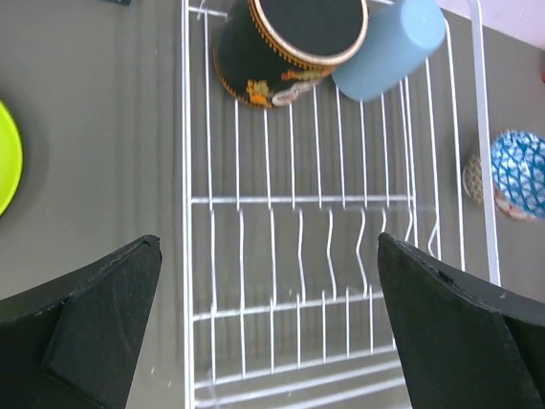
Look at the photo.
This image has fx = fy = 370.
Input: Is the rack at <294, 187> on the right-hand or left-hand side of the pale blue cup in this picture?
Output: left
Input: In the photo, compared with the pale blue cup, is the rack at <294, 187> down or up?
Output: down
